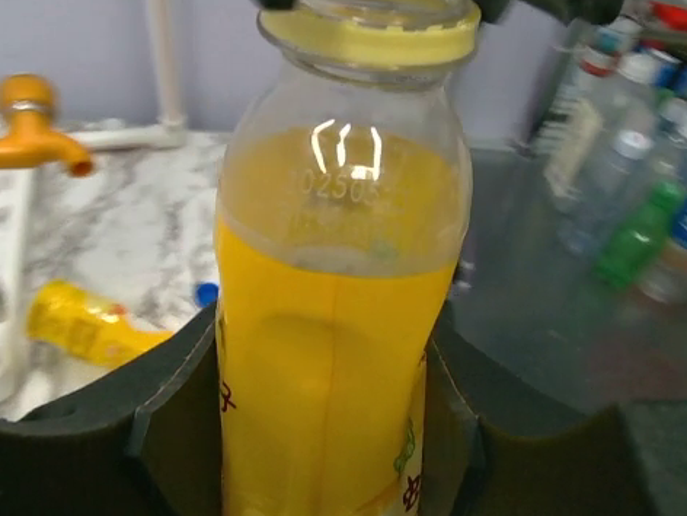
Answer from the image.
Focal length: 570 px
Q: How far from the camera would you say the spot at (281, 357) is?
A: Approximately 9.2 cm
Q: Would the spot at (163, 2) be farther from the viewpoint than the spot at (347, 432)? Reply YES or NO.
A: YES
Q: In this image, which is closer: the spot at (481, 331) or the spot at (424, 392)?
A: The spot at (424, 392)
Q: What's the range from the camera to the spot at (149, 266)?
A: Approximately 68.6 cm
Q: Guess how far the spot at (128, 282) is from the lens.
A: Approximately 66.9 cm
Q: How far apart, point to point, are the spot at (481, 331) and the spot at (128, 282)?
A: Approximately 41.7 cm
